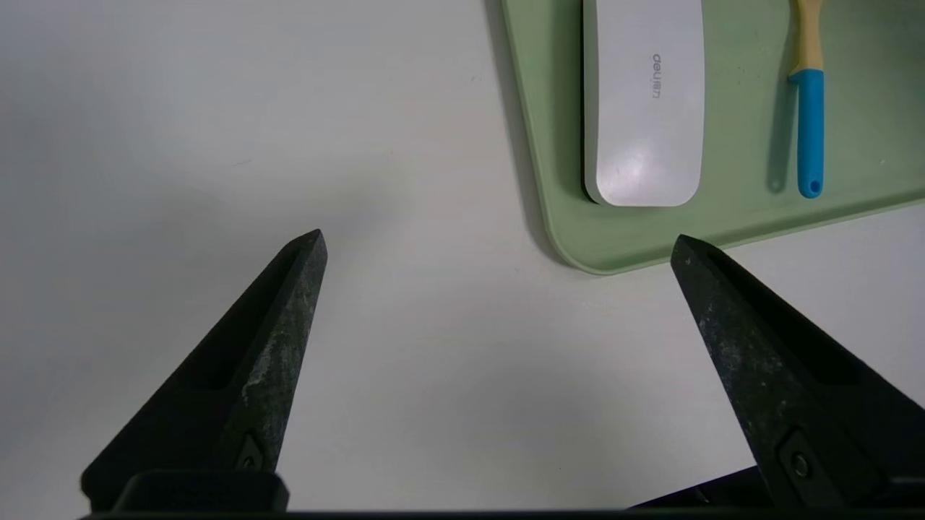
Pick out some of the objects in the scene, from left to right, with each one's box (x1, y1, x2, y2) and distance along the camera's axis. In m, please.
green tray: [504, 0, 925, 274], 0.295 m
blue handled brush: [789, 0, 825, 199], 0.271 m

